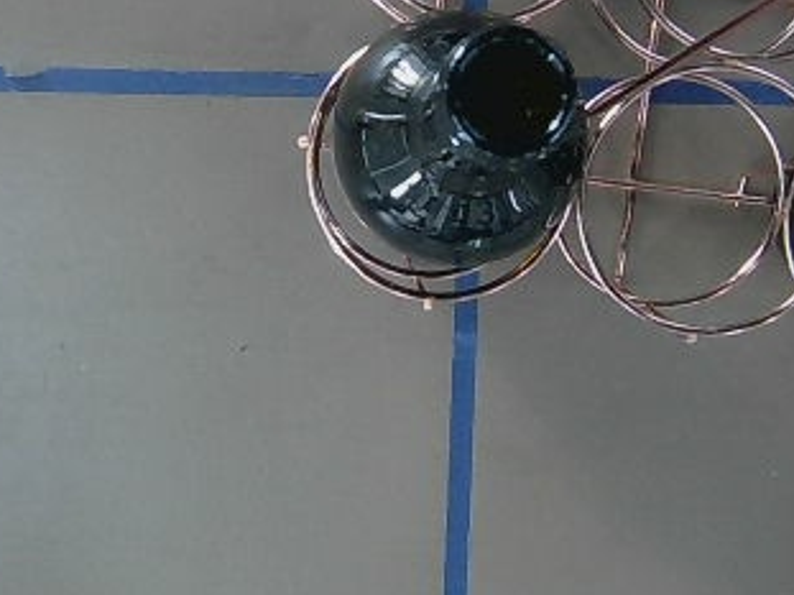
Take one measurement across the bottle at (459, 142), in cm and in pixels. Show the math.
Real size ≈ 6.9 cm
Endpoints: (459, 14), (459, 266)
Apparent size = 266 − 14 = 252 px
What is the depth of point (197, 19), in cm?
47.6
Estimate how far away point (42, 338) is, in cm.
49.1
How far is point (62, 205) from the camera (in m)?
0.48
